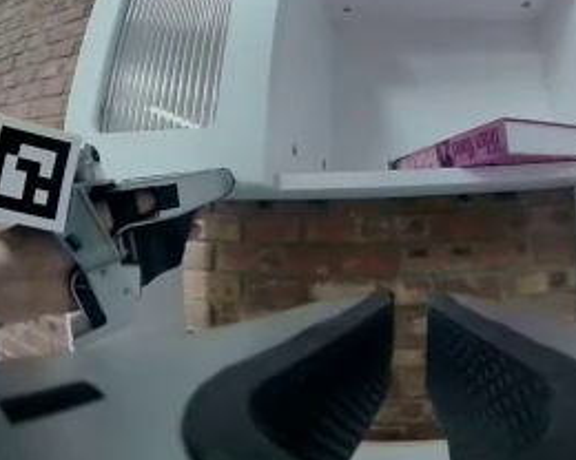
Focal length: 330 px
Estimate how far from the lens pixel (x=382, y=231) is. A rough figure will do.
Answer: About 59 centimeters
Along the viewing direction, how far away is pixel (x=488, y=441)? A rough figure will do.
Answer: About 8 centimeters
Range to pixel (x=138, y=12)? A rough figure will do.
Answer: About 40 centimeters
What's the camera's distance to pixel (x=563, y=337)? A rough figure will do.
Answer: About 7 centimeters
